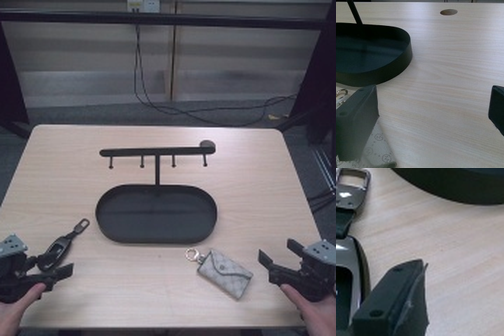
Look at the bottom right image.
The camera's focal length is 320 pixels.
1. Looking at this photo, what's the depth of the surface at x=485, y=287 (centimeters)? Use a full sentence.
Looking through the camera, the surface at x=485, y=287 is about 18.8 centimeters away.
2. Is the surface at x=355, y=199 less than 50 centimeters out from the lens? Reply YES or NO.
YES.
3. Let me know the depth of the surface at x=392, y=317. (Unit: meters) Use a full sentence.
The depth of the surface at x=392, y=317 is 0.073 meters.
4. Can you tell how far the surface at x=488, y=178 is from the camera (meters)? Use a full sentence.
The distance between the lens and the surface at x=488, y=178 is 0.209 meters.
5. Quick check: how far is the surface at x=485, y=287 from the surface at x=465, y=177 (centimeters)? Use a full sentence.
The estimated distance from the surface at x=465, y=177 to the surface at x=485, y=287 is 7.3 centimeters.
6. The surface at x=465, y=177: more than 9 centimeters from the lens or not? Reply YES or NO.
YES.
